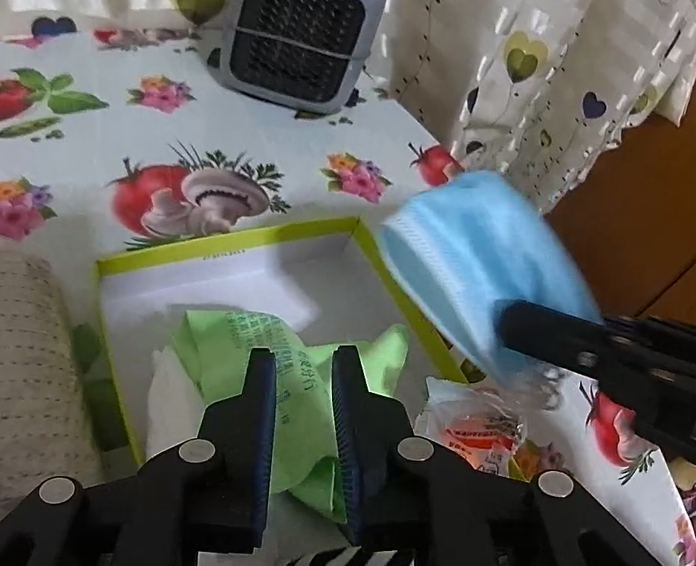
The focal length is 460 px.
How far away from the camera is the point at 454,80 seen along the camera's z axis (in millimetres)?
495

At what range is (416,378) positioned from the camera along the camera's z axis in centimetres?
24.4

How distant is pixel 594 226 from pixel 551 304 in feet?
2.835

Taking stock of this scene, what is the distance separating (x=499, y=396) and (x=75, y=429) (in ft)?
0.548

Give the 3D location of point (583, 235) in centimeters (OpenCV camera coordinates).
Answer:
(52.0, -9.3, 90.9)

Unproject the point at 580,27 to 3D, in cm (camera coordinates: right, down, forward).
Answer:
(42.9, -43.6, 64.6)

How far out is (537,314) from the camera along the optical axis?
0.514 feet

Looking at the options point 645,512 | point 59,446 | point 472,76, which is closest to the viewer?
point 59,446

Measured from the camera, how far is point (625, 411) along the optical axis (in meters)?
0.286

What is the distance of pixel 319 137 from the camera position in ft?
1.191

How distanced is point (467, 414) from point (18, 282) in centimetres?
18.5

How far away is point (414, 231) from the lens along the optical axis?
0.525 ft

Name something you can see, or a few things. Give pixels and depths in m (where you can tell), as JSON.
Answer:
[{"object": "orange-white packet", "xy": [478, 429], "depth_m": 0.178}, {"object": "light green cloth", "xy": [292, 407]}, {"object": "white cloth", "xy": [173, 399], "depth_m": 0.153}, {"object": "yellow-rimmed box", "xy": [225, 250], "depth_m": 0.227}, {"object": "grey fan heater", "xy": [300, 35], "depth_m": 0.314}]

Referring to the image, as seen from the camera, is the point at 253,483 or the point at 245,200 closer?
the point at 253,483

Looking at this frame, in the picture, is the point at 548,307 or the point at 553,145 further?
the point at 553,145

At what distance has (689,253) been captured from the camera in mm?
733

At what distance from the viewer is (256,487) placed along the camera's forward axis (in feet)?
0.245

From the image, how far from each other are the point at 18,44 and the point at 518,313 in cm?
46.6
